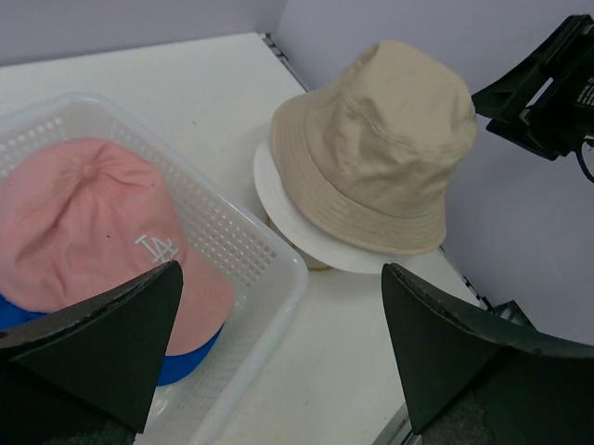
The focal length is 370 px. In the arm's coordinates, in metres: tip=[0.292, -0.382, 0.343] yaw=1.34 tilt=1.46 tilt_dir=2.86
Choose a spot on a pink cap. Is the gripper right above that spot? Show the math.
Pink cap: pixel (89, 222)
Going straight down, the gripper lands at: (179, 380)
Error right in the image ≈ -0.119 m
Error up in the image ≈ 0.127 m
Image right, in the arm's axes = (cos(yaw), sin(yaw)) = (cos(1.34), sin(1.34)) = (0.229, 0.973)
Image up, in the arm's axes = (-sin(yaw), cos(yaw)) = (-0.973, 0.229)
Move = error right × image right + error up × image up = -0.119 × (0.229, 0.973) + 0.127 × (-0.973, 0.229) = (-0.151, -0.087) m
New position = tip + move = (0.292, -0.382) + (-0.151, -0.087) = (0.141, -0.469) m
Length of the move = √((-0.151)² + (-0.087)²) = 0.174 m
Lined up (within 0.02 m)? 0.174 ≥ 0.02, so no
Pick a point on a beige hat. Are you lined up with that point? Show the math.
Beige hat: pixel (369, 146)
Going straight down, the gripper lands at: (179, 380)
Error right in the image ≈ 0.113 m
Error up in the image ≈ 0.186 m
Image right, in the arm's axes = (cos(yaw), sin(yaw)) = (cos(1.34), sin(1.34)) = (0.229, 0.973)
Image up, in the arm's axes = (-sin(yaw), cos(yaw)) = (-0.973, 0.229)
Move = error right × image right + error up × image up = 0.113 × (0.229, 0.973) + 0.186 × (-0.973, 0.229) = (-0.155, 0.153) m
New position = tip + move = (0.292, -0.382) + (-0.155, 0.153) = (0.137, -0.229) m
Length of the move = √((-0.155)² + 0.153²) = 0.218 m
Lined up (within 0.02 m)? 0.218 ≥ 0.02, so no
